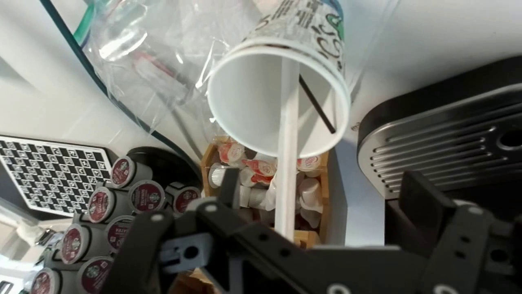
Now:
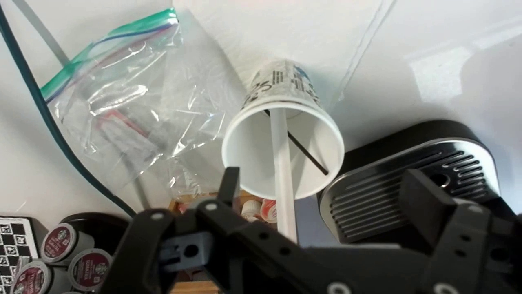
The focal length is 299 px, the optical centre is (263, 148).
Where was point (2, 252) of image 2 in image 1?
[91, 174]
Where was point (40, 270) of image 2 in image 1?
[106, 195]
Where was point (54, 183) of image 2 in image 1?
[114, 120]
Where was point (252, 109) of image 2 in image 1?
[232, 54]
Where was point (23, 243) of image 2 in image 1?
[104, 168]
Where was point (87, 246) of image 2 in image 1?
[145, 176]
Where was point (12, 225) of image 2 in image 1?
[93, 153]
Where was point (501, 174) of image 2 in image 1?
out of view
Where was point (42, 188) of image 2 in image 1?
[106, 124]
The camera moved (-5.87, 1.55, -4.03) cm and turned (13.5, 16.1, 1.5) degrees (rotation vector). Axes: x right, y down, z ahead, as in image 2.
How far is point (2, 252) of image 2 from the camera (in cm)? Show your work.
Match in image 1: (91, 174)
Lens distortion: small
With the camera's turn undone = (91, 174) rotated by (-13.5, -16.1, -1.5) degrees = (-62, 273)
Shift in x = -62 - 2 = -64 px
Pixels from centre = -62 - 263 = -325 px
Depth = (focal length * move right - pixels from centre * move ahead) / shift = (299 * (-5.87) - (-325) * (-4.03)) / (-64) = (-1755.13 - 1309.75) / (-64) = -3064.88 / (-64) = 47.9 cm
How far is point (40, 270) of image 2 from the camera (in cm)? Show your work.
Match in image 1: (106, 195)
Lens distortion: small
With the camera's turn undone = (106, 195) rotated by (-13.5, -16.1, -1.5) degrees = (-42, 300)
Shift in x = -42 - 40 = -82 px
Pixels from centre = -42 - 263 = -305 px
Depth = (focal length * move right - pixels from centre * move ahead) / shift = (299 * (-5.87) - (-305) * (-4.03)) / (-82) = (-1755.13 - 1229.15) / (-82) = -2984.28 / (-82) = 36.4 cm
